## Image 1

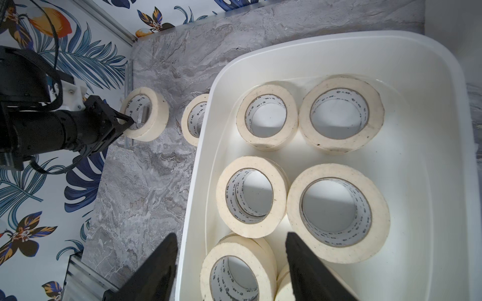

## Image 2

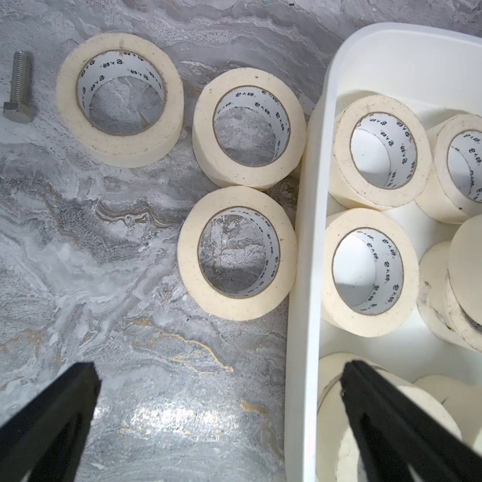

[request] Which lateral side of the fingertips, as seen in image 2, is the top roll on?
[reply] Left
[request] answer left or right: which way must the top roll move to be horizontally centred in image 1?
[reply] Left
